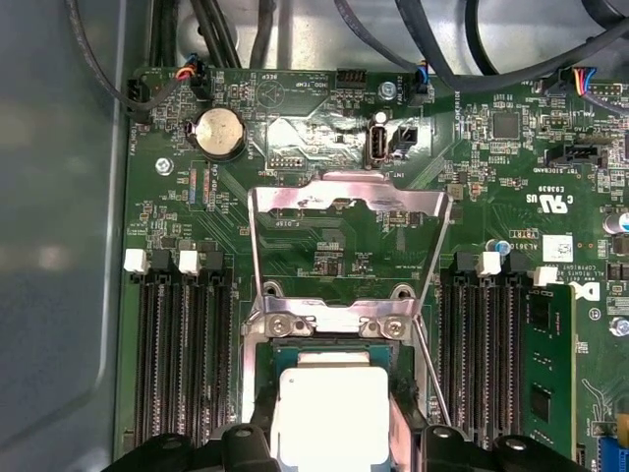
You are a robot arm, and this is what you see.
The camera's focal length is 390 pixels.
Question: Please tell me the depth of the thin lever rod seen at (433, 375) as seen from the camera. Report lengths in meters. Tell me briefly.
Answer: The thin lever rod seen at (433, 375) is at a depth of 0.145 m.

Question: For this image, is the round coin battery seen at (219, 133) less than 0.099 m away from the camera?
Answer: no

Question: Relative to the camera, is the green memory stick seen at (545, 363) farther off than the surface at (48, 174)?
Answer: yes

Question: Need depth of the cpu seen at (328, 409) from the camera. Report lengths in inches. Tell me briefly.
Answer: Along the camera's viewing axis, the cpu seen at (328, 409) is 5.6 in out.

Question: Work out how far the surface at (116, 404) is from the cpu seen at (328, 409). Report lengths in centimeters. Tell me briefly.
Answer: The straight-line distance between the surface at (116, 404) and the cpu seen at (328, 409) is 8.8 cm.

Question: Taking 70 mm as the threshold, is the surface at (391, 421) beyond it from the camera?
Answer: yes

